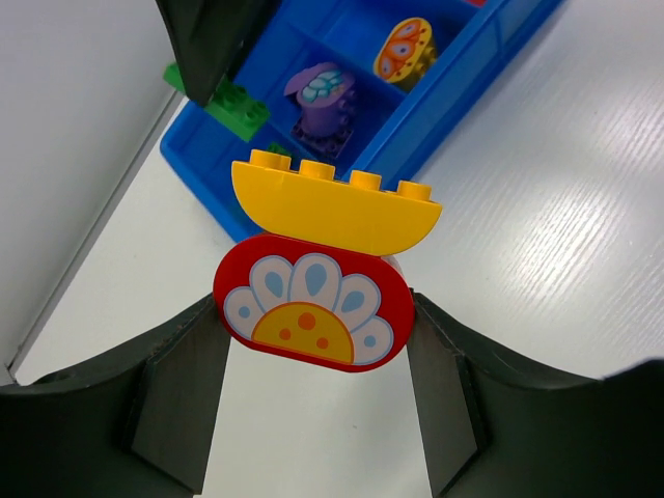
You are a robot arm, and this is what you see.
Question: Say how far the yellow-on-red stacked brick at 332,208 is from the surface at 229,470.
Answer: approximately 363 mm

Question: What is the direct line distance between the surface at 113,156 and the surface at 76,95?
Answer: approximately 92 mm

Question: Next, the distance between the surface at 505,270 and the surface at 598,145.
Answer: approximately 115 mm

Question: Compared with the yellow-on-red stacked brick at 332,208, is the surface at 177,104 farther from the camera? True or false?
Answer: true

